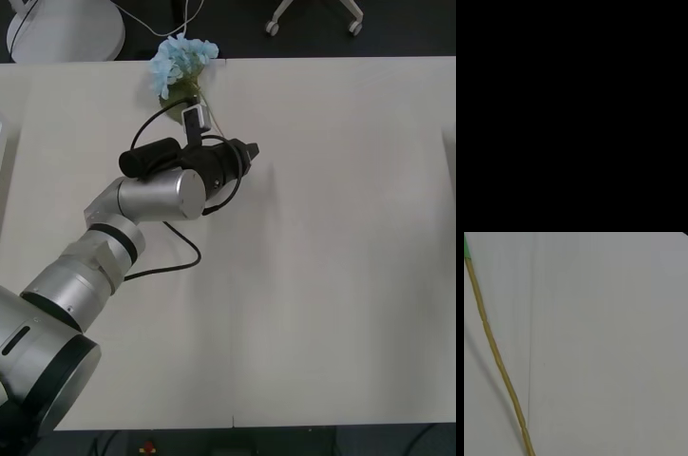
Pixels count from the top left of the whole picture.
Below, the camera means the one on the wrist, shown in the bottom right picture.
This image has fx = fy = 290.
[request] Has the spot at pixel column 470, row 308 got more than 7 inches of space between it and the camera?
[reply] No
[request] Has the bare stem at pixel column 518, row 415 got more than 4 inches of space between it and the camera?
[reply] Yes
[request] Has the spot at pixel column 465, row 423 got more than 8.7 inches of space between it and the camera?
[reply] No
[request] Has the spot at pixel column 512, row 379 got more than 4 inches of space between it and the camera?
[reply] Yes
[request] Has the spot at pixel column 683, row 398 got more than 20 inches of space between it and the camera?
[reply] No
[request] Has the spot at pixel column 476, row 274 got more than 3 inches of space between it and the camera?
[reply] Yes
